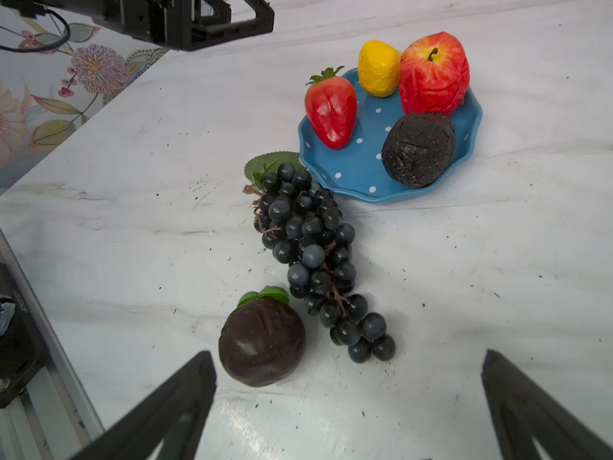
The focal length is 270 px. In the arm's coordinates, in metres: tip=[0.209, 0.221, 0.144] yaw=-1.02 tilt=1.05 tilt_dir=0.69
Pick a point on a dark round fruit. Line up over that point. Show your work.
Dark round fruit: pixel (382, 347)
Where the gripper would land: (389, 390)
Gap right in the picture: about -0.002 m
Gap up in the picture: about 0.025 m
Picture right, in the arm's axes = (cos(yaw), sin(yaw)) = (cos(-1.02), sin(-1.02)) = (0.523, -0.852)
Picture up, in the arm's axes = (-sin(yaw), cos(yaw)) = (0.852, 0.523)
Move = gap right * picture right + gap up * picture up = -0.002 * (0.523, -0.852) + 0.025 * (0.852, 0.523) = (0.020, 0.015) m
Target = tip + move = (0.209, 0.221) + (0.020, 0.015) = (0.229, 0.236) m
Length of the move = sqrt(0.020^2 + 0.015^2) = 0.025 m
Lined up to begin with (within 0.02 m)? 0.025 >= 0.02, so no
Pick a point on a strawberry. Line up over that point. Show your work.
Strawberry: pixel (330, 96)
Where the gripper would land: (389, 390)
Gap right in the picture: about -0.038 m
Gap up in the picture: about 0.246 m
Picture right, in the arm's axes = (cos(yaw), sin(yaw)) = (cos(-1.02), sin(-1.02)) = (0.523, -0.852)
Picture up, in the arm's axes = (-sin(yaw), cos(yaw)) = (0.852, 0.523)
Move = gap right * picture right + gap up * picture up = -0.038 * (0.523, -0.852) + 0.246 * (0.852, 0.523) = (0.190, 0.161) m
Target = tip + move = (0.209, 0.221) + (0.190, 0.161) = (0.399, 0.382) m
Length of the move = sqrt(0.190^2 + 0.161^2) = 0.249 m
Lined up to begin with (within 0.02 m)? 0.249 >= 0.02, so no
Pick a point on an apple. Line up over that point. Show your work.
Apple: pixel (434, 62)
Where the gripper would land: (389, 390)
Gap right in the picture: about 0.067 m
Gap up in the picture: about 0.238 m
Picture right, in the arm's axes = (cos(yaw), sin(yaw)) = (cos(-1.02), sin(-1.02)) = (0.523, -0.852)
Picture up, in the arm's axes = (-sin(yaw), cos(yaw)) = (0.852, 0.523)
Move = gap right * picture right + gap up * picture up = 0.067 * (0.523, -0.852) + 0.238 * (0.852, 0.523) = (0.238, 0.067) m
Target = tip + move = (0.209, 0.221) + (0.238, 0.067) = (0.447, 0.288) m
Length of the move = sqrt(0.238^2 + 0.067^2) = 0.247 m
Lined up to begin with (within 0.02 m)? 0.247 >= 0.02, so no
